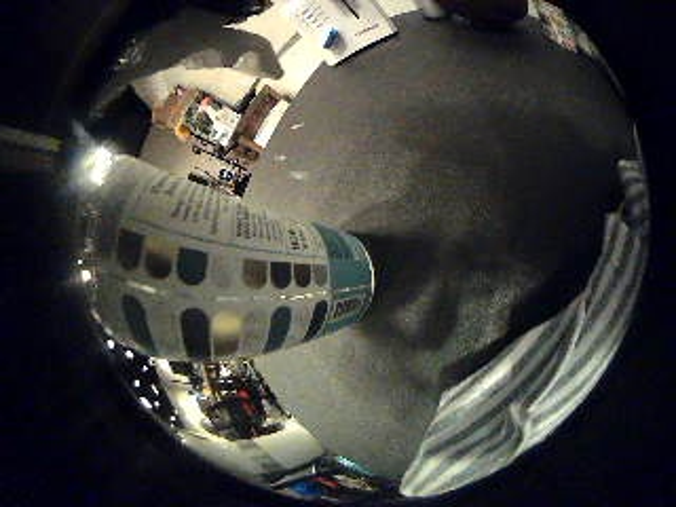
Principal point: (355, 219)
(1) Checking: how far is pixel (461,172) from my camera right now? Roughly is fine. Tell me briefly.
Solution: The depth is 3 inches.
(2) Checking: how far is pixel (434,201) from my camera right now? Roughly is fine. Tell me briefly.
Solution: The depth is 4 inches.
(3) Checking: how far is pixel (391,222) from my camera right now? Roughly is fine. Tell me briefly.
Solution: The depth is 4 inches.
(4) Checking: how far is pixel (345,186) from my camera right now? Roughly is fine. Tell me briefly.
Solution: The depth is 5 inches.
